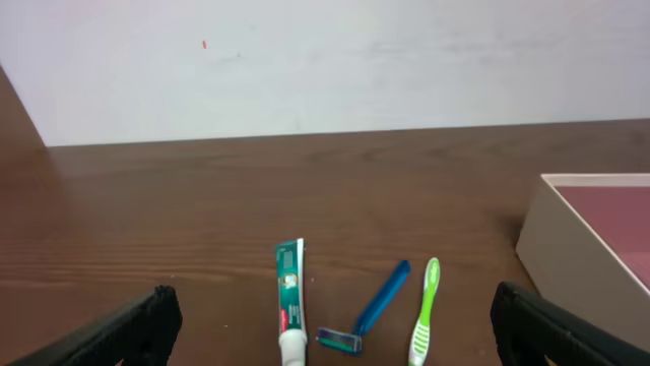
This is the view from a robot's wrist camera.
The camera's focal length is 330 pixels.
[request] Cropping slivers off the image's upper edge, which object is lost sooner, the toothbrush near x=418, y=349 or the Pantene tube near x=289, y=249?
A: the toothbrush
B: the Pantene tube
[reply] B
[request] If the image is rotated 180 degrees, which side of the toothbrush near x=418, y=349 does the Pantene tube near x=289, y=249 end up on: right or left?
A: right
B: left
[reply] A
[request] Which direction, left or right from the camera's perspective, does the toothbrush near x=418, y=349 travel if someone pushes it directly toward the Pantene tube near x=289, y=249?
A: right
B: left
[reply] B
